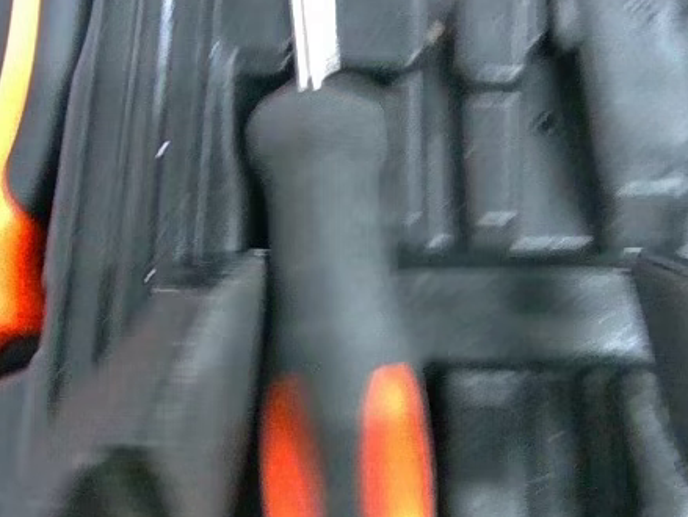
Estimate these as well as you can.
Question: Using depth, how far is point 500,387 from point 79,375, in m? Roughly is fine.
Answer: around 0.07 m

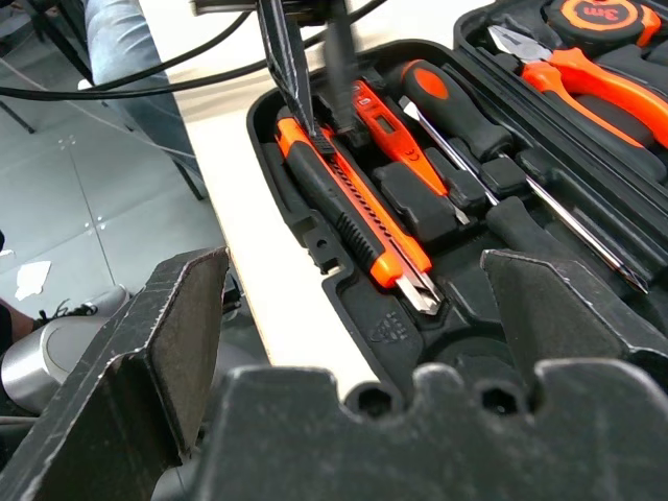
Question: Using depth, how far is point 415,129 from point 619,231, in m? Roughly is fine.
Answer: around 0.12 m

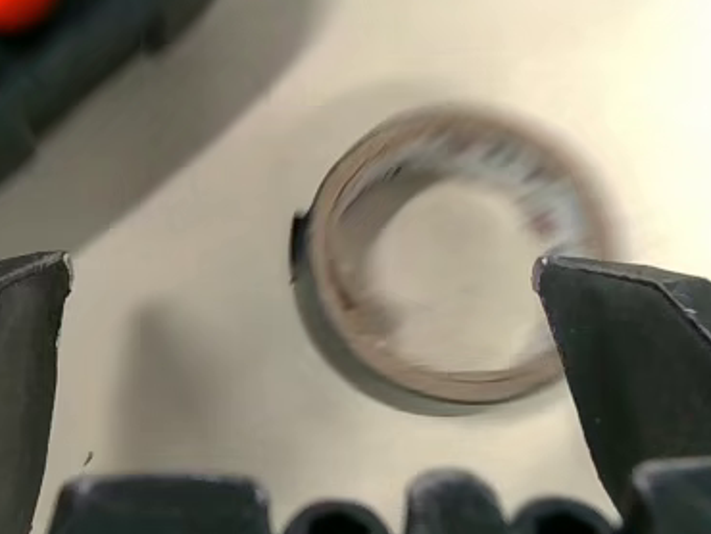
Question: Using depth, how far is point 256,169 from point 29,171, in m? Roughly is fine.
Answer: around 0.04 m

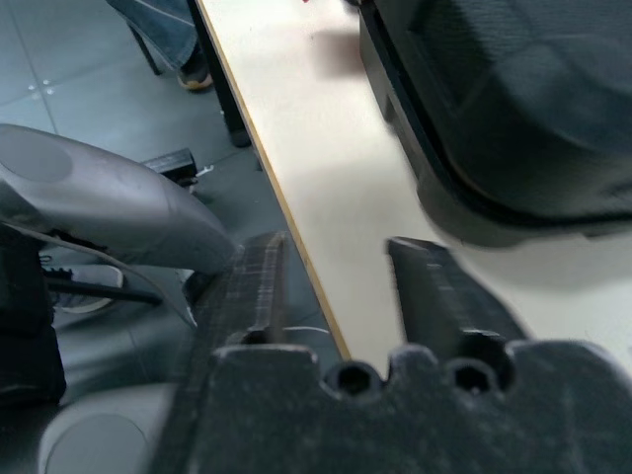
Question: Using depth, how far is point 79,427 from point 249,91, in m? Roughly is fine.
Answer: around 0.22 m

